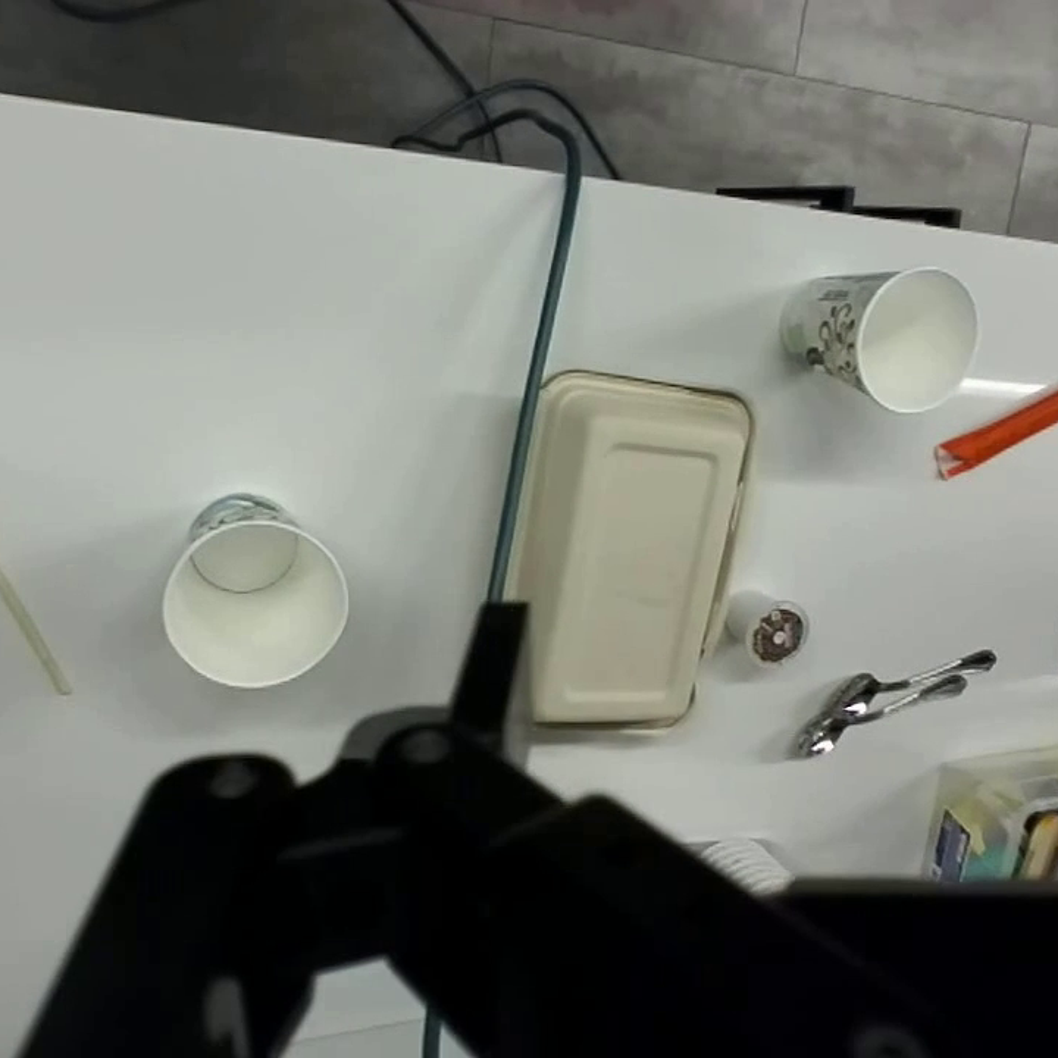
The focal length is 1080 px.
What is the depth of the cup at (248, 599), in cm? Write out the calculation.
Actual span ≈ 8.8 cm
Endpoints: (189, 666), (308, 533)
Apparent span = √((308 − 189)² + (666 − 533)²) = 178 px
Distance = focal length × actual span / apparent span = 1080 × 8.8 / 178 = 53.4 cm
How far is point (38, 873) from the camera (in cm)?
64.5
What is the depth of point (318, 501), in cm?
64.1
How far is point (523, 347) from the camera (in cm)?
66.1
